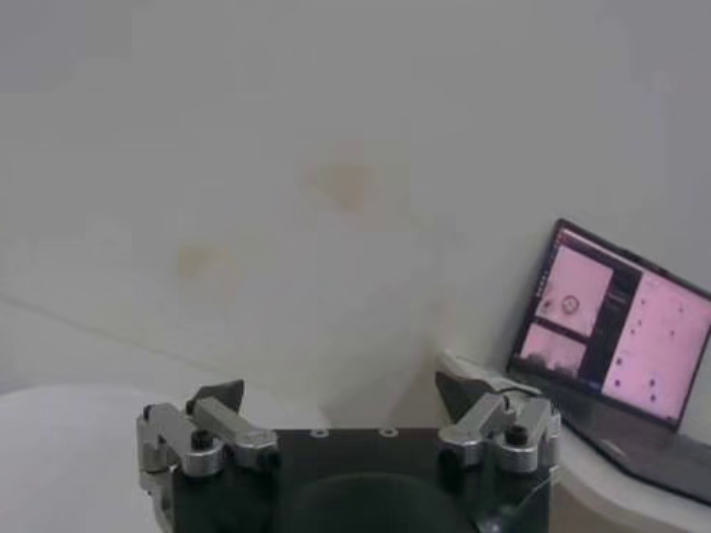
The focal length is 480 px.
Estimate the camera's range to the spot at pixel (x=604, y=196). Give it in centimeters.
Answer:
79.0 cm
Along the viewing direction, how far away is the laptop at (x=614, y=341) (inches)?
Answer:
31.6 in
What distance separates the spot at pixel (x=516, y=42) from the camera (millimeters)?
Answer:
707 mm
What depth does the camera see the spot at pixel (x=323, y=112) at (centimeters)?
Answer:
65.4 cm
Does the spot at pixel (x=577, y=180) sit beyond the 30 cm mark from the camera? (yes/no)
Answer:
Yes
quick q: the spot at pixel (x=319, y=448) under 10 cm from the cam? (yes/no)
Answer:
No
